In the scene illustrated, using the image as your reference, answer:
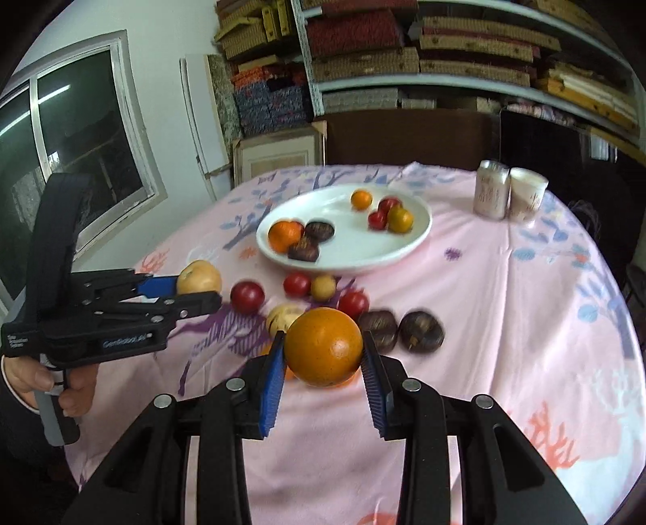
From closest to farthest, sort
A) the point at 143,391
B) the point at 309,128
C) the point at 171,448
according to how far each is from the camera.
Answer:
the point at 171,448 → the point at 143,391 → the point at 309,128

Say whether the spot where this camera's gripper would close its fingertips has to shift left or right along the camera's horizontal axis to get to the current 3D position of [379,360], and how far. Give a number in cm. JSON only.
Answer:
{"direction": "right", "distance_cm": 2.0}

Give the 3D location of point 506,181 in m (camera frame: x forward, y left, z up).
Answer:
(0.304, -0.295, 0.152)

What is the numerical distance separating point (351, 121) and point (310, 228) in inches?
39.70

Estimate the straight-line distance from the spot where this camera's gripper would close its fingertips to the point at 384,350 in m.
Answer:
0.094

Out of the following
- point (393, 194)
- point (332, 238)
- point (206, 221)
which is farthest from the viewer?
point (206, 221)

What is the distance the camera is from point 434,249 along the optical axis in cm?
31.3

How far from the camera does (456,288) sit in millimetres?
253

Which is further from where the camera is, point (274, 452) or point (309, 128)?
point (309, 128)

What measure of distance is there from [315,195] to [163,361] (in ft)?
1.215

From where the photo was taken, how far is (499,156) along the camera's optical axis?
0.770 metres

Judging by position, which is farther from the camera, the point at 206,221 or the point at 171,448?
the point at 206,221

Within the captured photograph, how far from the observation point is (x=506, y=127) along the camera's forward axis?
26.62 inches

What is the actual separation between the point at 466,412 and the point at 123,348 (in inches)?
6.13

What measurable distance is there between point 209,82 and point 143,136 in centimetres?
54.2

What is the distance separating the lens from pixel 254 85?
118.9 centimetres

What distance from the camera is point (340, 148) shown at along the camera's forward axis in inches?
45.60

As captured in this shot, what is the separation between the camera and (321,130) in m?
1.116

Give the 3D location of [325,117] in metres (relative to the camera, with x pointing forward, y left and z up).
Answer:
(1.105, -0.003, 0.818)

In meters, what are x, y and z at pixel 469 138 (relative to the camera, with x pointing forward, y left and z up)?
(0.846, -0.642, 0.606)

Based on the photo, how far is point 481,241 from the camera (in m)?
0.310

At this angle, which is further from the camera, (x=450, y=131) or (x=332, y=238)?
(x=450, y=131)

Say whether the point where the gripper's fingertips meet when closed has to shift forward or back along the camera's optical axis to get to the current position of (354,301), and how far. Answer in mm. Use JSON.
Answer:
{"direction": "forward", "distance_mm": 106}

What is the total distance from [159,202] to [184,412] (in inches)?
57.13

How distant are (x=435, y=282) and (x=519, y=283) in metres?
0.111

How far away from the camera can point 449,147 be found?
91.7cm

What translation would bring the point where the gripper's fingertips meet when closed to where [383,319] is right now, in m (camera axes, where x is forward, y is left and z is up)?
(0.088, -0.052, -0.003)
